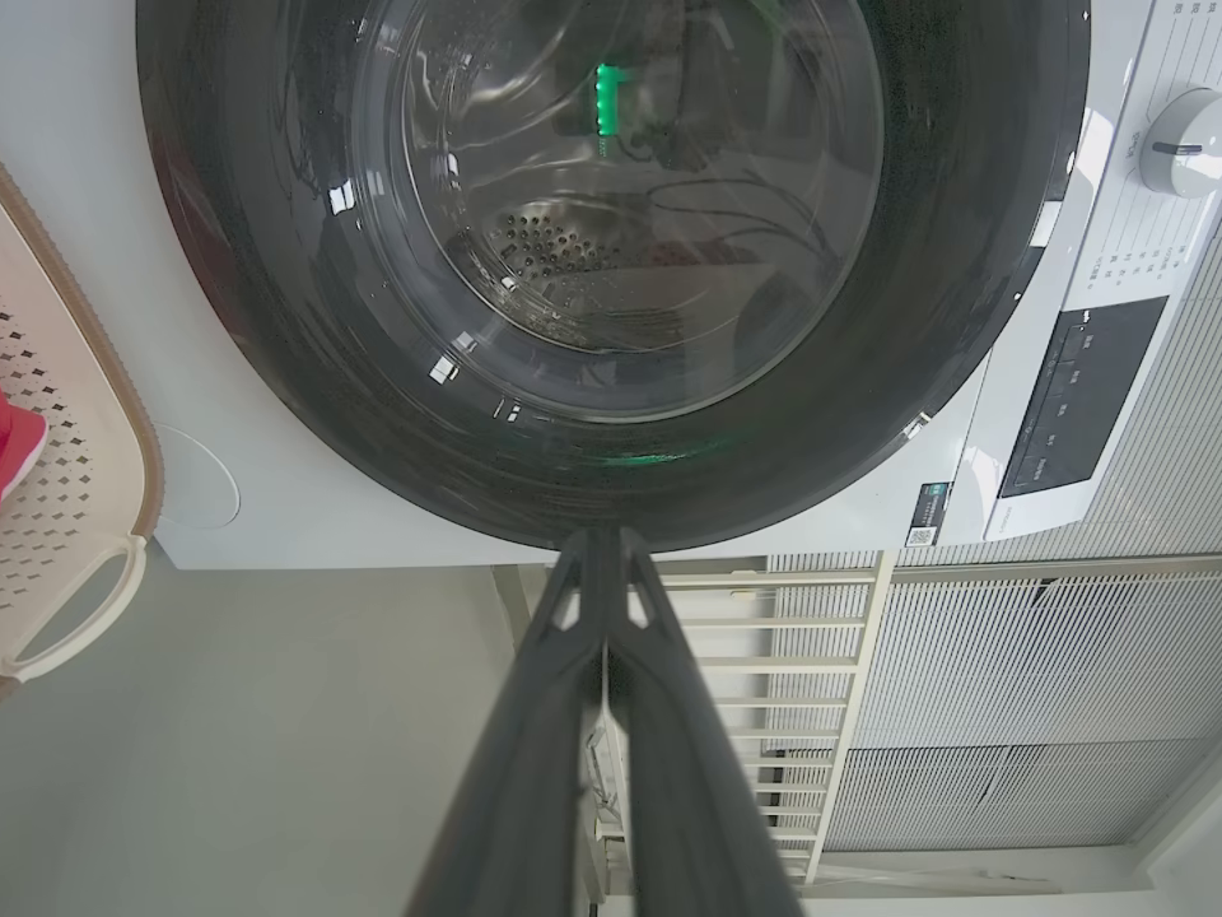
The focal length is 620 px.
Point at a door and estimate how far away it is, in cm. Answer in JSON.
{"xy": [932, 331], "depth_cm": 36.9}
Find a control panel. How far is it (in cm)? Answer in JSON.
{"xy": [1078, 394], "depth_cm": 44.6}
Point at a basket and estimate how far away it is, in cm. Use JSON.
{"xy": [106, 419], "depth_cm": 40.1}
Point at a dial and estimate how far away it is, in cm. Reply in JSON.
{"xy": [1188, 135], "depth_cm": 33.2}
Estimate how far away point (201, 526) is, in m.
0.534
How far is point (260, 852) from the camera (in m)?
0.712
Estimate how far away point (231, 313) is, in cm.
37.3
